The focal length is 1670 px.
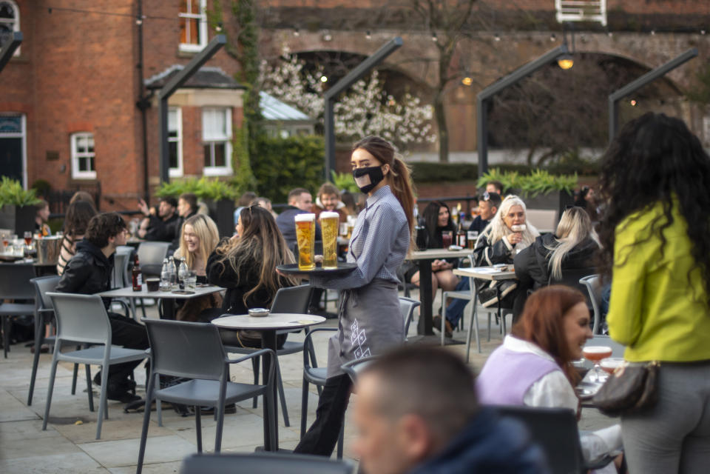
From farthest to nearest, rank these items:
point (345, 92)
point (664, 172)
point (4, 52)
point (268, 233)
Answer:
point (345, 92) → point (4, 52) → point (268, 233) → point (664, 172)

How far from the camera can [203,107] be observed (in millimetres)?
45768

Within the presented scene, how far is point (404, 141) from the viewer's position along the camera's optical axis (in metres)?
59.6

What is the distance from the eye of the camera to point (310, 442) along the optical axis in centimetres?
864

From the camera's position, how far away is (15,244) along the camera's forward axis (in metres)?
19.6

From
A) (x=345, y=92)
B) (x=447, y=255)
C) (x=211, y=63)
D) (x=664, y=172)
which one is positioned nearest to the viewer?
(x=664, y=172)

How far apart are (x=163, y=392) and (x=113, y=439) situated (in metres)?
1.78

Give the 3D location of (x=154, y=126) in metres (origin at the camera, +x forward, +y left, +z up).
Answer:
(44.21, 5.32, 2.93)

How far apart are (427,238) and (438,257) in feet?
4.63

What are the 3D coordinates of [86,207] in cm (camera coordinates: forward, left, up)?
(1619, 260, 28)

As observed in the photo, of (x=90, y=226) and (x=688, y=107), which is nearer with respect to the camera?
(x=90, y=226)

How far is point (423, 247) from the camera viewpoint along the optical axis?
58.2 feet

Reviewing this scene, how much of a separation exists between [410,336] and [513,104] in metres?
44.0

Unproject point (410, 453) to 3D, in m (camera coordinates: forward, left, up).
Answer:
(3.30, -0.11, -0.43)

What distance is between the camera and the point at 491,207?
63.8 feet

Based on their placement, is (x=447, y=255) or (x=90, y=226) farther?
(x=447, y=255)

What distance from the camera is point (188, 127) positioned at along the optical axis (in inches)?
1787

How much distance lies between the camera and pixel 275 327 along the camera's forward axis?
32.3 ft

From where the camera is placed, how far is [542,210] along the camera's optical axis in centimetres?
2869

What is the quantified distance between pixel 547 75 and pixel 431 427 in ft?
193

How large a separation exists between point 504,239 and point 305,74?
157ft

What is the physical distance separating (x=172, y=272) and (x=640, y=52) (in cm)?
5306

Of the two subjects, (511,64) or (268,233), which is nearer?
(268,233)
